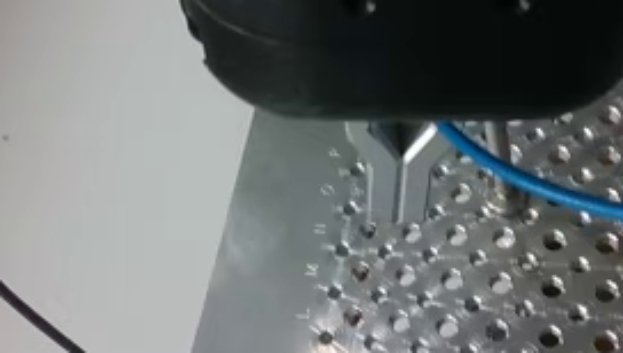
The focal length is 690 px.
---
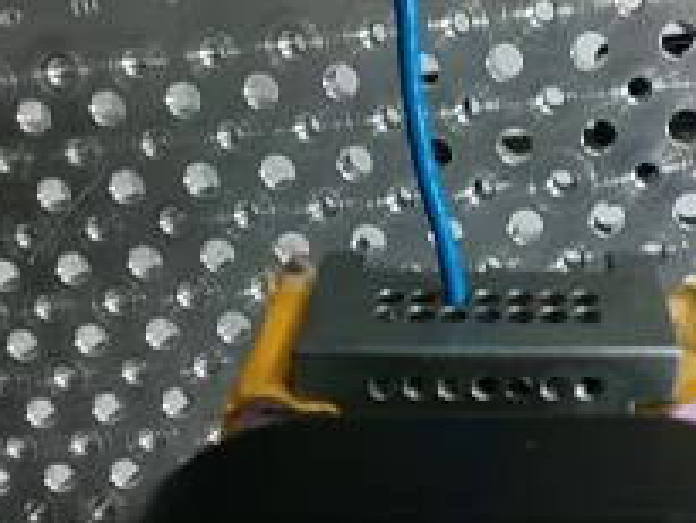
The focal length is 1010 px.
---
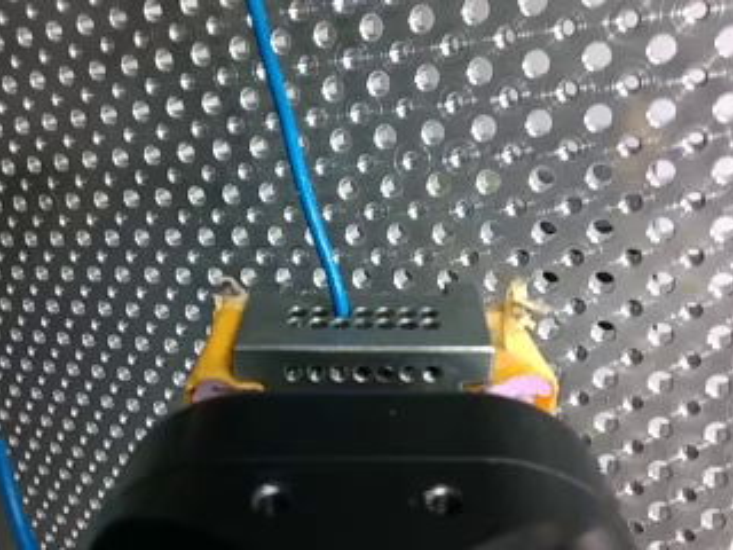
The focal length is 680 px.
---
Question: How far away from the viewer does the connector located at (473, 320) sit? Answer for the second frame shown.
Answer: The image puts the connector located at (473, 320) at a depth of 12.1 centimetres.

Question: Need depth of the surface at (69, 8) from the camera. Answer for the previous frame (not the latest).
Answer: From the look of it, the surface at (69, 8) is 26.3 centimetres from the camera.

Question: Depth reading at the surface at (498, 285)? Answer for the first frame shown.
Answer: The distance between the camera and the surface at (498, 285) comes out to 29.3 centimetres.

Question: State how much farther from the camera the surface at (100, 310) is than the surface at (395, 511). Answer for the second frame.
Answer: The surface at (100, 310) is farther from the camera than the surface at (395, 511) by 20.8 centimetres.

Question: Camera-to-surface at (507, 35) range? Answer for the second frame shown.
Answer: From where the picture was taken, the surface at (507, 35) is about 23.7 centimetres away.

